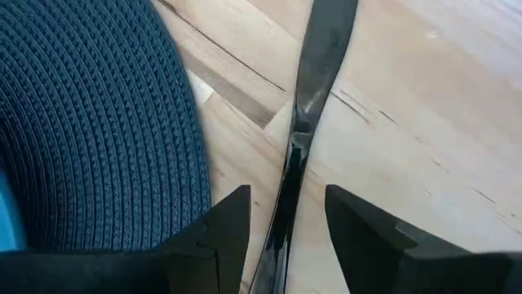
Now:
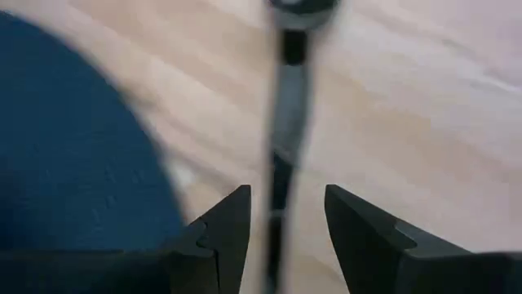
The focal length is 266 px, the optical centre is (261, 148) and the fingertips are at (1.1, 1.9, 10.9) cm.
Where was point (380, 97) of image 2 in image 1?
[432, 27]
